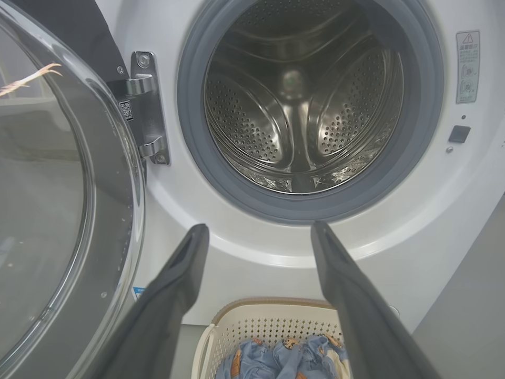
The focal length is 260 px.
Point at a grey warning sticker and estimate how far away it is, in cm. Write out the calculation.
Location: (467, 37)
Opposite edges: (468, 31), (468, 102)
Apparent size = 102 - 31 = 71 px
Physical size: about 7.8 cm
Distance = focal length * physical size / apparent size = 260 * 7.8 / 71 = 28.6 cm
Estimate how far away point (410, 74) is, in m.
0.299
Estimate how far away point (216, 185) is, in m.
0.369
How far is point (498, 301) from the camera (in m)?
0.639
